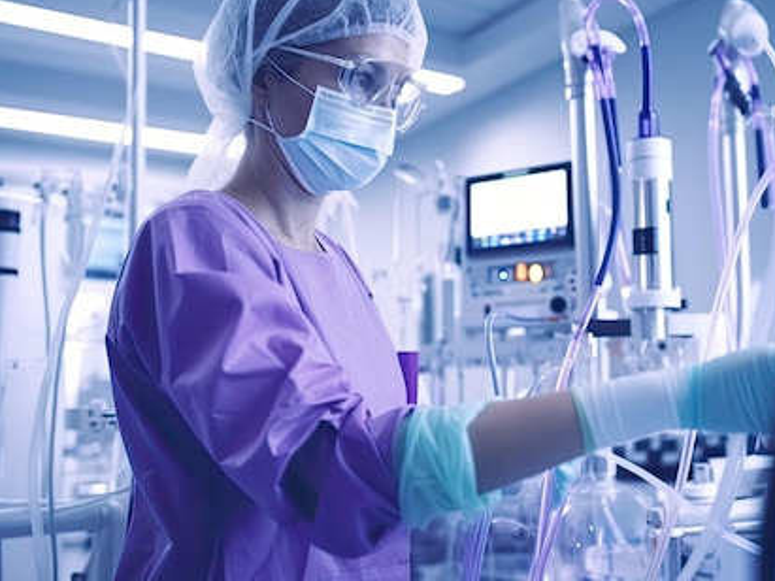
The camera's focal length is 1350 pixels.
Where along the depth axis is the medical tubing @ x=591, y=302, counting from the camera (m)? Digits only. 1.489
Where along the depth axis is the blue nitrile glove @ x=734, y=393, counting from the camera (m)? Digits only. 0.986
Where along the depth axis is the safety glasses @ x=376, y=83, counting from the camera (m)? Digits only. 1.313
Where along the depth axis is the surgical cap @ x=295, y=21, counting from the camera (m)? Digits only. 1.306
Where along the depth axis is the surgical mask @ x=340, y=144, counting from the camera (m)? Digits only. 1.308
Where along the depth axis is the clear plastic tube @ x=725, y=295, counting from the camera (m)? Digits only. 1.257
